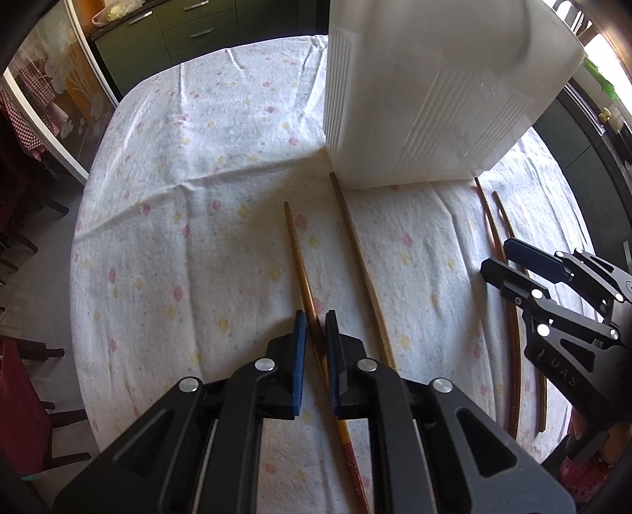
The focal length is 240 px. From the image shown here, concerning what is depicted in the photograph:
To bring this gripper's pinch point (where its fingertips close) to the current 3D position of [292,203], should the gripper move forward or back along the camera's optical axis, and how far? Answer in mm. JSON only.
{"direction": "forward", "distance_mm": 20}

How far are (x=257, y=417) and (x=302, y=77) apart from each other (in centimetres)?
27.2

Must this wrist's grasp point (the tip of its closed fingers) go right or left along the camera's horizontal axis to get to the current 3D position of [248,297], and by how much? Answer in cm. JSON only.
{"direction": "left", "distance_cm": 3.6}

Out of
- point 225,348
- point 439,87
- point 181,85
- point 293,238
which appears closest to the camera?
point 439,87

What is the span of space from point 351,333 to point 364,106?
113 millimetres

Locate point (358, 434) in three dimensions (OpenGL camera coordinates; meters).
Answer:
(0.025, -0.099, -0.110)

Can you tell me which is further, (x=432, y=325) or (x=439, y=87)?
(x=432, y=325)

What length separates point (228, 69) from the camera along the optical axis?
0.208m

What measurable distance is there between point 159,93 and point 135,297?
0.247m

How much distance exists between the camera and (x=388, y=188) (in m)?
0.156

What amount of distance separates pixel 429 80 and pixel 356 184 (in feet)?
0.272

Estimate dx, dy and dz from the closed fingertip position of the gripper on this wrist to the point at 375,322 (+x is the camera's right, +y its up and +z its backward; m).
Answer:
(0.034, 0.000, 0.001)

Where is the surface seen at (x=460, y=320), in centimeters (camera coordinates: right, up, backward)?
(9.3, -3.9, -13.1)

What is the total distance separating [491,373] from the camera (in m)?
0.120

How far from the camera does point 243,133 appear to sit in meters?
0.170

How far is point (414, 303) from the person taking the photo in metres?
0.134

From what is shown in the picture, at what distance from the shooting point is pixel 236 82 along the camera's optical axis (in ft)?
0.644

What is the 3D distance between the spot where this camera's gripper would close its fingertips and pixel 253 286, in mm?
39

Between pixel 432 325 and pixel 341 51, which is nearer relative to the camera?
pixel 341 51

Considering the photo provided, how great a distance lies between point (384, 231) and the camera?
0.146 metres

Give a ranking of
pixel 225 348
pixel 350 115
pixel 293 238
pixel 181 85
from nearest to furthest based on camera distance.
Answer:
pixel 350 115
pixel 225 348
pixel 293 238
pixel 181 85

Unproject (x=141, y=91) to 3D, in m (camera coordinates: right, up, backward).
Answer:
(-0.232, 0.224, -0.204)

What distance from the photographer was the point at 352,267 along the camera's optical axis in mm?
139

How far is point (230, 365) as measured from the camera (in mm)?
119

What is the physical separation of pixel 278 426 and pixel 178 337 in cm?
7.6

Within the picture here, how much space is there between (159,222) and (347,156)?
0.131m

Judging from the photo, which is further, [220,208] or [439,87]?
[220,208]
